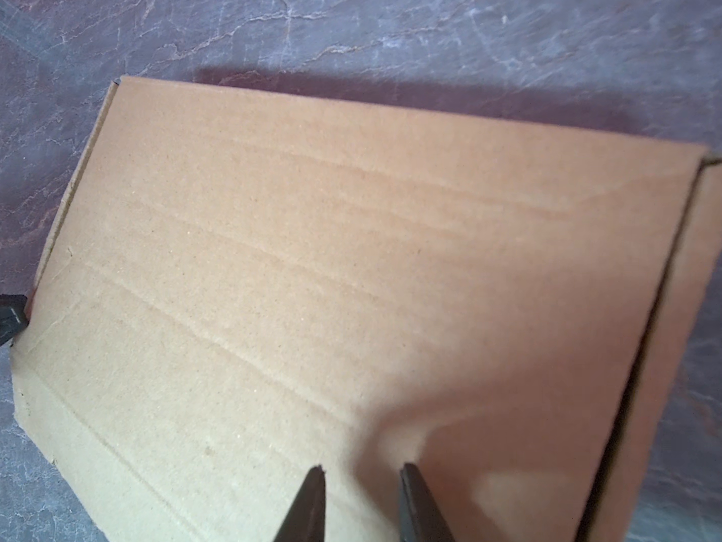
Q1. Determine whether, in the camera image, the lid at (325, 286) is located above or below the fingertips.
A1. above

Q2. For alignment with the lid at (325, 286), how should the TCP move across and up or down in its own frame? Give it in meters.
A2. left: 0.012; up: 0.037

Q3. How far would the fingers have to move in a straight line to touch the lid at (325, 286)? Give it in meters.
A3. 0.060

